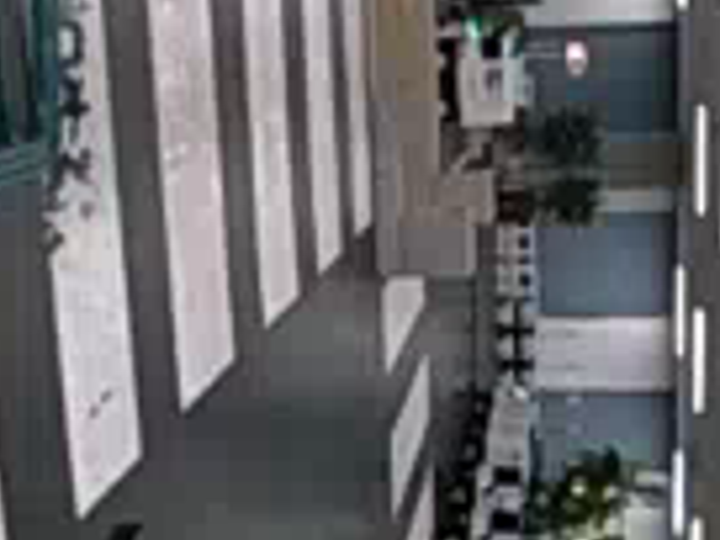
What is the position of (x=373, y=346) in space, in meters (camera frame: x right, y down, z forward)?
(0.077, 0.427, 6.413)

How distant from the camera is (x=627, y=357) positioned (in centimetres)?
1255.3

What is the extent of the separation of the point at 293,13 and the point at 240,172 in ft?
3.39

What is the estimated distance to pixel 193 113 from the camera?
339.1cm

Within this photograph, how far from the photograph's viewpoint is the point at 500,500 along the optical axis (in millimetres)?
9618

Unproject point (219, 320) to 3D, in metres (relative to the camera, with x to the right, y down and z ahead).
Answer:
(-0.441, 0.159, 3.647)

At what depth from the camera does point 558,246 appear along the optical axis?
12702 mm

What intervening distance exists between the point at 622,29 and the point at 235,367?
31.651 ft

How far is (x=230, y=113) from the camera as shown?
3.75 metres

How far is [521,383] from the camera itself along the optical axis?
1286.9cm

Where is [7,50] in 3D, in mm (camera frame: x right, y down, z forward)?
(-132, -83, 432)

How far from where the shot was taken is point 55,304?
2.49m

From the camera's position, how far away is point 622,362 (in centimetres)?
1257.6

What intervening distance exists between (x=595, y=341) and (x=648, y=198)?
1.67m

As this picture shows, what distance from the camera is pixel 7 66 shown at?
1.418 ft

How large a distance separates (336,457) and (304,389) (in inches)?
29.65
